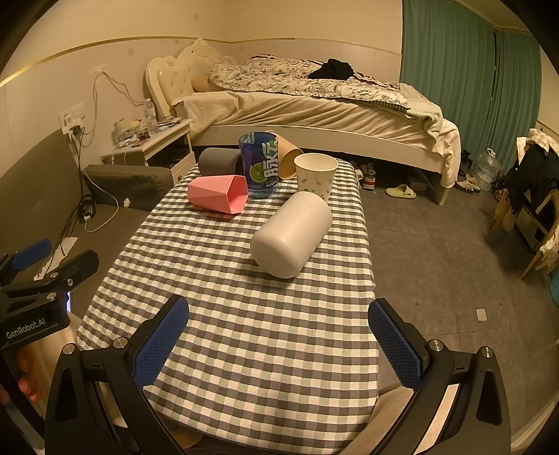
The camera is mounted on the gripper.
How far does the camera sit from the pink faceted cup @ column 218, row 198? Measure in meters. 0.329 m.
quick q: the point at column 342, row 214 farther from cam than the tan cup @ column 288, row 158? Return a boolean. False
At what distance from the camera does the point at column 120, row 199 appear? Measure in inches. 29.4 in.
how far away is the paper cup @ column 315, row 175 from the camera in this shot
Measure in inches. 12.6 in.
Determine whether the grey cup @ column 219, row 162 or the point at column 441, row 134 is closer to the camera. The grey cup @ column 219, row 162.
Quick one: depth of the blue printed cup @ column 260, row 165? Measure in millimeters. 348 mm.
